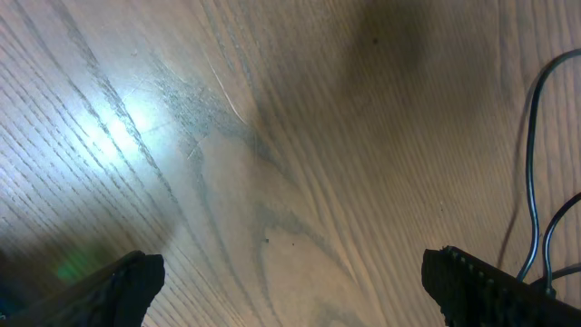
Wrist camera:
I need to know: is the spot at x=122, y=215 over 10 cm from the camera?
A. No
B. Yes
B.

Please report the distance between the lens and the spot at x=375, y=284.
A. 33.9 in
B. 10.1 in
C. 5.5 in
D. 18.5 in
B.

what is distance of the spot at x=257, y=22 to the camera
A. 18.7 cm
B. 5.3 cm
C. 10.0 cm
A.

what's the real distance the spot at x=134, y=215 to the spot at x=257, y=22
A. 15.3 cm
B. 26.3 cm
A.

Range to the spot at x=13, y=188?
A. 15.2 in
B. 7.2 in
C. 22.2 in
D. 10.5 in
B.

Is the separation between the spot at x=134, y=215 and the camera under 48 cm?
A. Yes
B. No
A.

